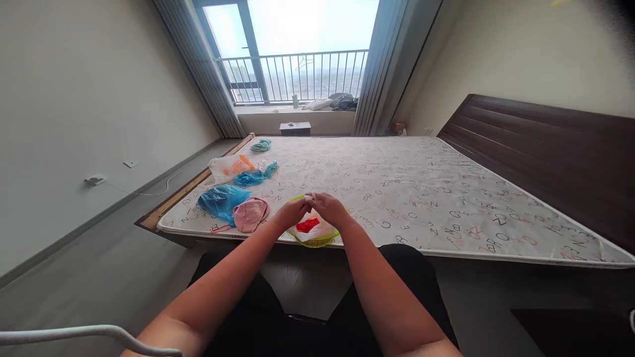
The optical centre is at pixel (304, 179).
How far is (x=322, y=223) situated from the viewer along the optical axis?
490 mm

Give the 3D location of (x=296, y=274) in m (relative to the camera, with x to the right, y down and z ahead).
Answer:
(-0.046, 0.733, 0.892)

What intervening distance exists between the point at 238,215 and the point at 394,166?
3.890 feet

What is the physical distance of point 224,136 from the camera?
273.4 centimetres

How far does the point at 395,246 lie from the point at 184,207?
1108mm

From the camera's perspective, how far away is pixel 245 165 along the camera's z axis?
115.9 cm

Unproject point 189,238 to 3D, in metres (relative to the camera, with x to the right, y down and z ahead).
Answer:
(-0.845, 0.577, 1.122)

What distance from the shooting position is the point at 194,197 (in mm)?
1005

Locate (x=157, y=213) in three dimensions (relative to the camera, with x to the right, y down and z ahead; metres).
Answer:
(-0.823, 0.257, 0.860)

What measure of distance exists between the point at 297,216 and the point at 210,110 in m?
2.802

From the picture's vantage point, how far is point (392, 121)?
234.0 cm

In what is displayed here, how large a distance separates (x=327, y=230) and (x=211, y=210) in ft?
2.260

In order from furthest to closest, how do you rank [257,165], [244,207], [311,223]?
1. [257,165]
2. [244,207]
3. [311,223]

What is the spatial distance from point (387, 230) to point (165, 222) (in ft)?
3.778

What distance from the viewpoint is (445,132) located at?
1.556 metres

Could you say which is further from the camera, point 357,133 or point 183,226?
point 357,133

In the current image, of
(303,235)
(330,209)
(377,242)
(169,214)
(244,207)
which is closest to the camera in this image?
(330,209)

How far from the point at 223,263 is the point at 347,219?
29.4 cm

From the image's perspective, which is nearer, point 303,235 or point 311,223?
point 303,235

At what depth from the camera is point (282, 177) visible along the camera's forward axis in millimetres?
1122

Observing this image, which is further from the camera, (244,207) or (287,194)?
(287,194)

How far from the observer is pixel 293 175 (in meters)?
1.137

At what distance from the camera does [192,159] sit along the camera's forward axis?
227.5 cm
